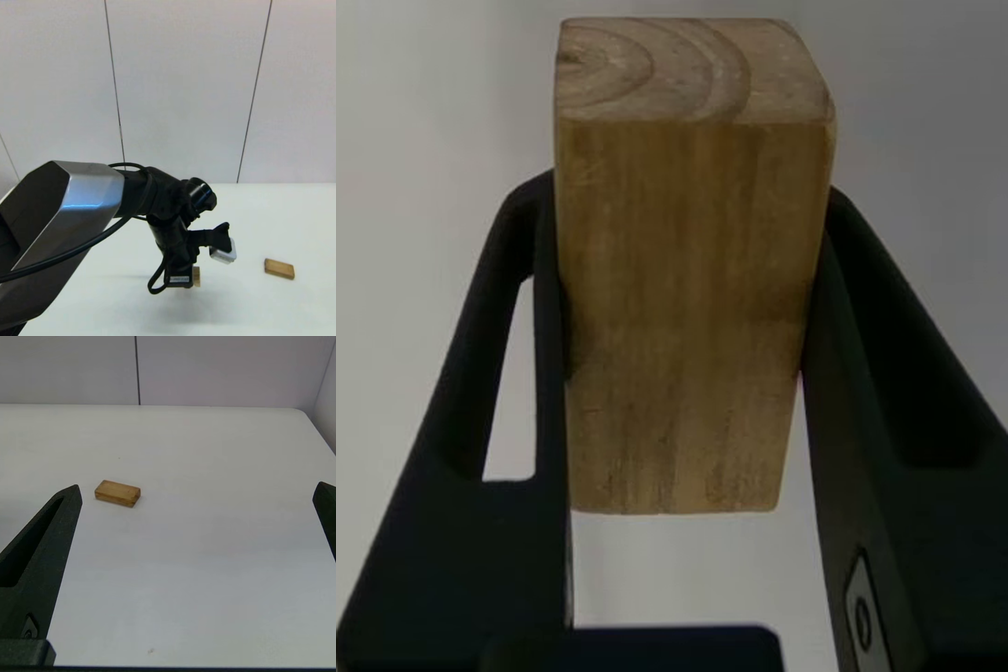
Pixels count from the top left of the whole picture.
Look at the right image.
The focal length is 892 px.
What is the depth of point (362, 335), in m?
0.183
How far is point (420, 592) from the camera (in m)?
0.069
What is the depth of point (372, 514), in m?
0.206
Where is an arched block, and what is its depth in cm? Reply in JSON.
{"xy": [686, 254], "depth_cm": 10.5}
